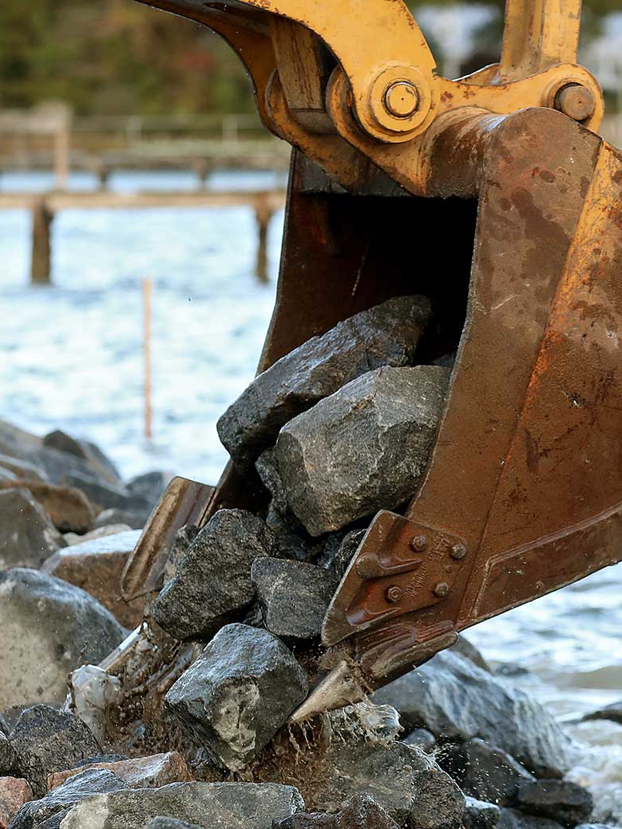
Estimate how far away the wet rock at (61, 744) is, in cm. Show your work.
Endpoints: (15, 773), (85, 723)
Physical span ≈ 20.6 cm
Span in pixels = √((85 - 15)² + (773 - 723)²) = 86 px
Focal length ≈ 3780 px
Distance = focal length · physical span / span in pixels = 3780 · 20.6 / 86 = 905.4 cm
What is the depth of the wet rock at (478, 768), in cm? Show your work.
Endpoints: (439, 748), (514, 804)
Physical span ≈ 29.6 cm
Span in pixels = √((514 - 439)² + (804 - 748)²) = 94 px
Distance = focal length · physical span / span in pixels = 3780 · 29.6 / 94 = 1190.3 cm
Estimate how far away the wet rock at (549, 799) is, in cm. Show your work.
Endpoints: (517, 788), (593, 809)
Physical span ≈ 24.8 cm
Span in pixels = √((593 - 517)² + (809 - 788)²) = 79 px
Distance = focal length · physical span / span in pixels = 3780 · 24.8 / 79 = 1186.6 cm
